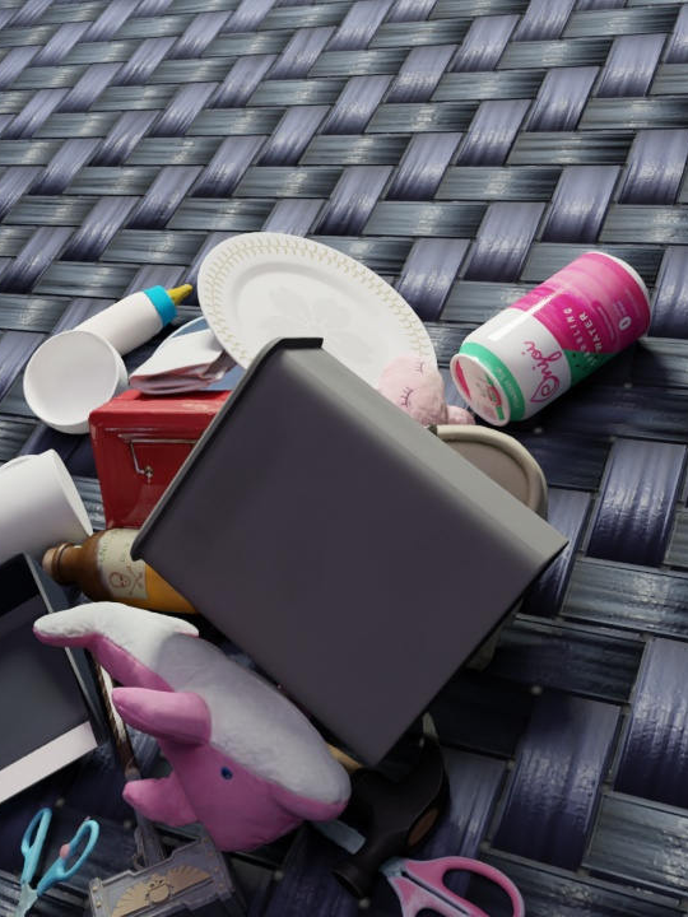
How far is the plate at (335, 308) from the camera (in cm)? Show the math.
Opposite edges: (195, 292), (424, 325)
Physical size ≈ 21.4 cm
Size in the image = √((424 - 195)² + (325 - 292)²) = 231 px
Focal length ≈ 1170 px
Distance = focal length · physical size / size in the image = 1170 · 21.4 / 231 = 108.4 cm
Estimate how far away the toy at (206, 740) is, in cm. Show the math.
Opposite edges: (58, 610), (284, 836)
Physical size ≈ 22.4 cm
Size in the image = √((284 - 58)² + (836 - 610)²) = 320 px
Distance = focal length · physical size / size in the image = 1170 · 22.4 / 320 = 81.9 cm
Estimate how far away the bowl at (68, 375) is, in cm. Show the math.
Opposite edges: (104, 339), (39, 419)
Physical size ≈ 10.5 cm
Size in the image = √((104 - 39)² + (419 - 339)²) = 103 px
Distance = focal length · physical size / size in the image = 1170 · 10.5 / 103 = 119.3 cm
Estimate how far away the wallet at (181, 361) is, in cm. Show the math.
Opposite edges: (130, 387), (229, 354)
Physical size ≈ 9.3 cm
Size in the image = √((229 - 130)² + (387 - 354)²) = 104 px
Distance = focal length · physical size / size in the image = 1170 · 9.3 / 104 = 104.6 cm
